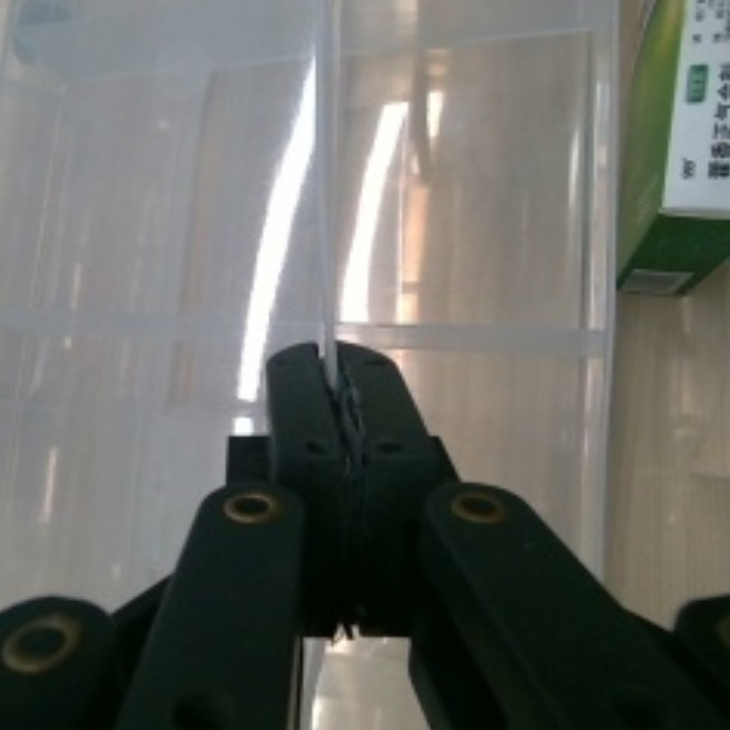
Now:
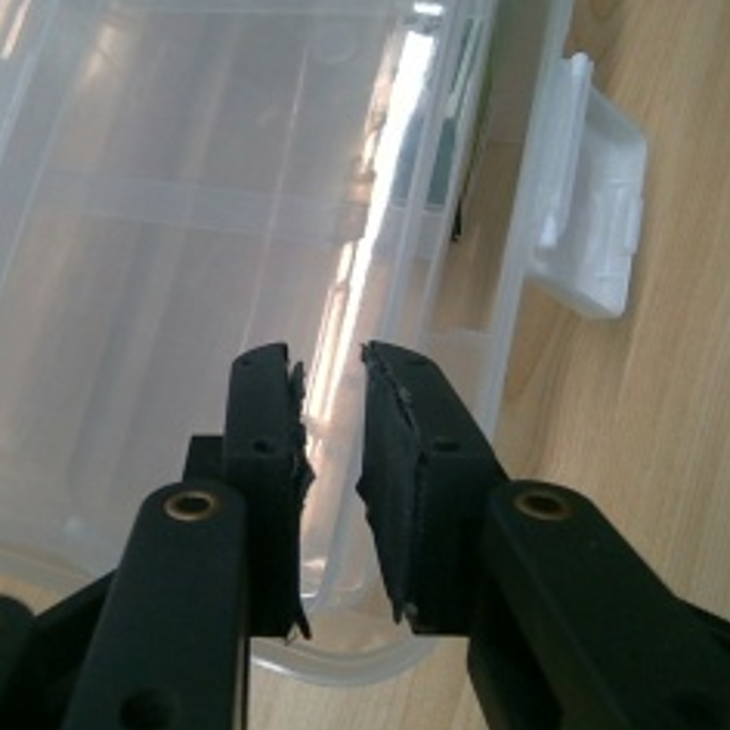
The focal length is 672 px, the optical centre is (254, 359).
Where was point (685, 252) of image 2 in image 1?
out of view
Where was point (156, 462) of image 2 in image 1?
hidden
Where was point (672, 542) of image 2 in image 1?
out of view
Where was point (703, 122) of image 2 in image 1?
out of view
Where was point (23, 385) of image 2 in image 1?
hidden
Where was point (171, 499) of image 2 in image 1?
on the gripper
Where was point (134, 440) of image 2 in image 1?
hidden
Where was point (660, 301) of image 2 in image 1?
out of view
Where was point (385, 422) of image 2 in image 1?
on the gripper
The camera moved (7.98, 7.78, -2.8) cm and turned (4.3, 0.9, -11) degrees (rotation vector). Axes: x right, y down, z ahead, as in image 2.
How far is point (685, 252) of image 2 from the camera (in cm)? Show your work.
In image 1: out of view, so can't triangulate
Depth ≈ 26.8 cm
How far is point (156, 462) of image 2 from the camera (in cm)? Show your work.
In image 1: hidden, so can't triangulate
Depth ≈ 28.4 cm
